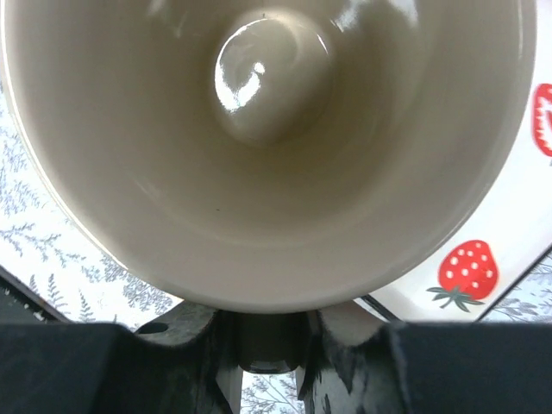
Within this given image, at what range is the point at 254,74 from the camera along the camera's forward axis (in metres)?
0.168

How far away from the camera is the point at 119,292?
0.347 meters

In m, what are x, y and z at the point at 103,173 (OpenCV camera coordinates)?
(-0.038, -0.007, 0.083)

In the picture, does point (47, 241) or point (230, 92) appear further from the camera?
point (47, 241)

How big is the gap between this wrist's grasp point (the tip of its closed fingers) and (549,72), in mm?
283

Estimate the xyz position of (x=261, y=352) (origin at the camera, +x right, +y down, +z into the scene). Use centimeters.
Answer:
(-0.4, 4.2, 10.6)

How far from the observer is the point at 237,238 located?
0.300 ft

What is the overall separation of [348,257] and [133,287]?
1.007ft

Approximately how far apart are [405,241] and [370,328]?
0.069ft

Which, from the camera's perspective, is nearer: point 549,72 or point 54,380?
point 54,380

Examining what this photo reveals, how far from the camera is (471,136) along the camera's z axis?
8.4cm

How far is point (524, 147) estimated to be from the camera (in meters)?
0.298

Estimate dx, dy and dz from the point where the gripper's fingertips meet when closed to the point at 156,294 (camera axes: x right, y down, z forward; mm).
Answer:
(-109, 61, 195)

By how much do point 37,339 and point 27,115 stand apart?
53 mm

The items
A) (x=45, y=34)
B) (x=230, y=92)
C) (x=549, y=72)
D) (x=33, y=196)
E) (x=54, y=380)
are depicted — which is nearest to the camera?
(x=54, y=380)

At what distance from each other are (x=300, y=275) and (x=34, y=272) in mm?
361

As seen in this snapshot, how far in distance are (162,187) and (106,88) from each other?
0.092 feet

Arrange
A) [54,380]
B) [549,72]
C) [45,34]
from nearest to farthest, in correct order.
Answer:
[54,380], [45,34], [549,72]

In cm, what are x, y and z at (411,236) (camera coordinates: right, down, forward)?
(3.0, 0.7, 8.1)

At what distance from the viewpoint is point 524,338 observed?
0.033m

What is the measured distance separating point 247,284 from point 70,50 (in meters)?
0.063

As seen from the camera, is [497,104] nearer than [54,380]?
No

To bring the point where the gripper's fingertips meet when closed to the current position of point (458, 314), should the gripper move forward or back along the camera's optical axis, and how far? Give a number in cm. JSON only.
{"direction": "forward", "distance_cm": 17.0}

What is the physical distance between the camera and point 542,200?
0.992ft

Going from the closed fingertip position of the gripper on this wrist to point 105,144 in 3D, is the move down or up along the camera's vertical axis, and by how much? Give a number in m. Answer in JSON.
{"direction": "up", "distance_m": 0.035}

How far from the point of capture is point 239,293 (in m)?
0.079

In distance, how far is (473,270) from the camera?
1.033 feet
